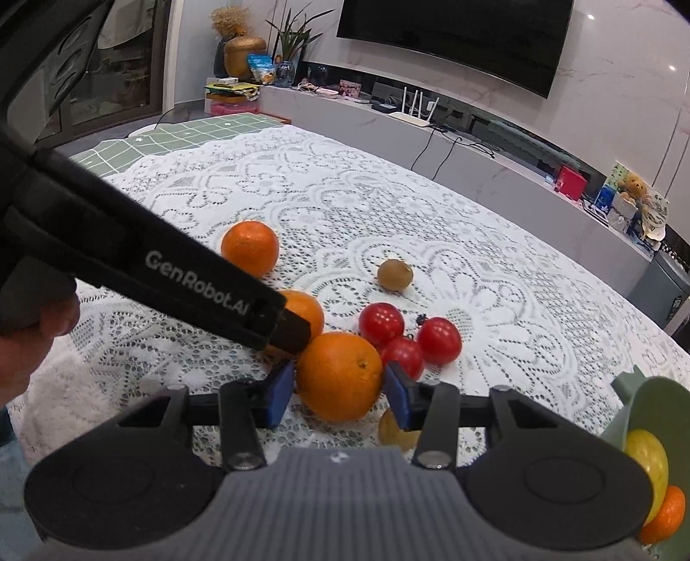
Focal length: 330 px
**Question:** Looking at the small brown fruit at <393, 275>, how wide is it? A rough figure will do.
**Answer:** Width-wise, the small brown fruit at <393, 275> comes in at 1 inch.

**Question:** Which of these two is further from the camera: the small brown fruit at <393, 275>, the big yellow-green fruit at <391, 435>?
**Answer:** Of the small brown fruit at <393, 275> and the big yellow-green fruit at <391, 435>, the one farther from the camera is the small brown fruit.

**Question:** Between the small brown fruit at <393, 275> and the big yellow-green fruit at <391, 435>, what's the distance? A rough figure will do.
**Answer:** The 3D distance between the small brown fruit at <393, 275> and the big yellow-green fruit at <391, 435> comes to 5 inches.

